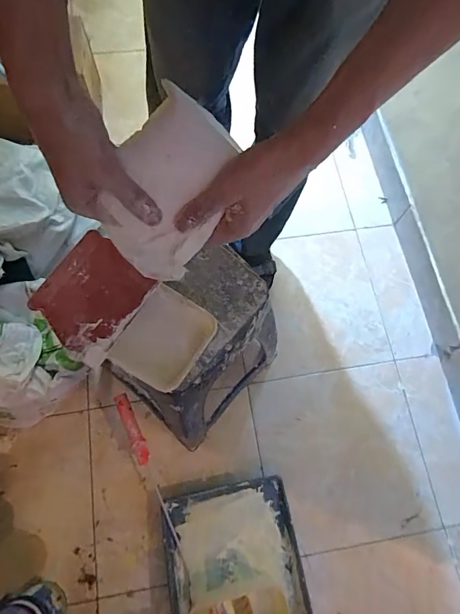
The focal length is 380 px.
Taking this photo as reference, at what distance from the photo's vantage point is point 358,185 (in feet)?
4.160

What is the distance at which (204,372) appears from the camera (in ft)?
1.763

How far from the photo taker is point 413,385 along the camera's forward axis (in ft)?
3.268

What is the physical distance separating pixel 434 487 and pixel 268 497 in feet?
1.300

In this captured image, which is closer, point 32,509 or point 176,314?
point 176,314

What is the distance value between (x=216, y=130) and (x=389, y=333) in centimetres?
86.0

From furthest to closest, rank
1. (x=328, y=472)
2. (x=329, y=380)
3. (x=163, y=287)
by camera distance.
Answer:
(x=329, y=380) > (x=328, y=472) > (x=163, y=287)

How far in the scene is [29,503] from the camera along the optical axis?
0.923 metres

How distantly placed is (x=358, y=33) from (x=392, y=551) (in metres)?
0.988

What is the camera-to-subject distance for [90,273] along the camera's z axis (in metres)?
0.518

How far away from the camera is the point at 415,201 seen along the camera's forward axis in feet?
3.440

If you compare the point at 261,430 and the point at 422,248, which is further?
the point at 422,248

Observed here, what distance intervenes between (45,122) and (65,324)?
0.836ft

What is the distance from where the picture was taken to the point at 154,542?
86.0cm

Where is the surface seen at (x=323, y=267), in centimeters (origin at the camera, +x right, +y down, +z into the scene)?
(27.4, -11.6, 112.7)

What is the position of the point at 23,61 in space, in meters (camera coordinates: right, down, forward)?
(-0.160, -0.189, 0.296)

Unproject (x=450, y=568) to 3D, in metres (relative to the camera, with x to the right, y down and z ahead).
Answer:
(0.487, 0.575, 0.844)

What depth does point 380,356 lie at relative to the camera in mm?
1028

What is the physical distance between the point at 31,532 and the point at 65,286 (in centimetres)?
72.0

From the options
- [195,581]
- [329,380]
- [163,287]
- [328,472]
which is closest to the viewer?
[163,287]

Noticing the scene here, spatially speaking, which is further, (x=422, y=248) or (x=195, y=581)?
(x=422, y=248)

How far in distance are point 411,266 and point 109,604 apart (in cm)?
111.7

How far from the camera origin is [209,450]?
0.944 meters
